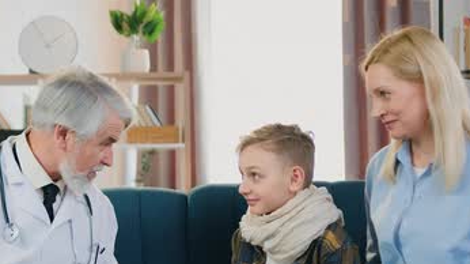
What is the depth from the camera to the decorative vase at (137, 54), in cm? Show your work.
Opposite edges: (136, 36), (136, 72)
Physical span parallel to the image plane ≈ 18.3 cm
Apparent span = 72 - 36 = 36 px
Focal length ≈ 1020 px
Depth = focal length · physical span / apparent span = 1020 · 18.3 / 36 = 518.5 cm
